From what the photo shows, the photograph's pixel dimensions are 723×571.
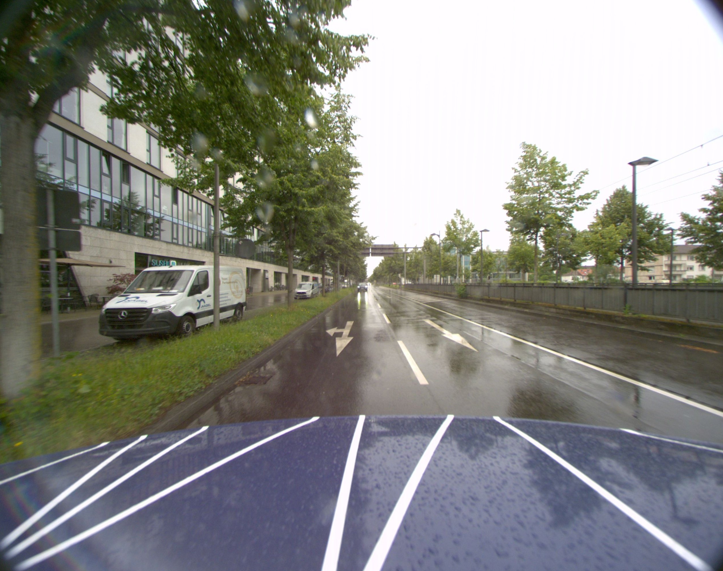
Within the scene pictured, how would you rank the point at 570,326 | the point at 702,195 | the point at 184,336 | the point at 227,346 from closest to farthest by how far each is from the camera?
the point at 227,346
the point at 184,336
the point at 570,326
the point at 702,195

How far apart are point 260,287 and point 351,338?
123 ft

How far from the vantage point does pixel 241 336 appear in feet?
23.6

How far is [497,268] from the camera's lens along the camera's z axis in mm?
62402

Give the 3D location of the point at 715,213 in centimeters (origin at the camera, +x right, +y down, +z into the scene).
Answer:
(3002, -611, 2197)

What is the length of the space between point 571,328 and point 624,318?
1314mm

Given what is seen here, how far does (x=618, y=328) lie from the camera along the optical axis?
744 cm

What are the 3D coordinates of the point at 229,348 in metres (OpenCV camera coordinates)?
(-2.98, 1.42, 5.94)

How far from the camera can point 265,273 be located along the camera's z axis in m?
41.8

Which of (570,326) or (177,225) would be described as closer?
(570,326)

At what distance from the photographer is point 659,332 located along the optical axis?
6.59 m

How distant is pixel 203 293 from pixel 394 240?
5572 centimetres

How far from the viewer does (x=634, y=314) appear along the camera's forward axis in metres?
7.32

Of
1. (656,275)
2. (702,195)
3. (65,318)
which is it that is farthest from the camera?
(656,275)

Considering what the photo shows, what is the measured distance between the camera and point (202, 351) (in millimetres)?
5417

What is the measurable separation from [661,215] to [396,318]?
37.2 metres

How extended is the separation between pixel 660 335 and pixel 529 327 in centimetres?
586

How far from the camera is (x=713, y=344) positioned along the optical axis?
5504mm

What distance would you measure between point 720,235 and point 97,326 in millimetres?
40251

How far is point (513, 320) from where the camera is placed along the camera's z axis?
13459mm

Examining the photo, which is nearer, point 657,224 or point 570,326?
point 570,326

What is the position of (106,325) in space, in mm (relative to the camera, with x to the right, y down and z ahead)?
(-6495, 1012, 6714)

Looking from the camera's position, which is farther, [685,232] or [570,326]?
[685,232]
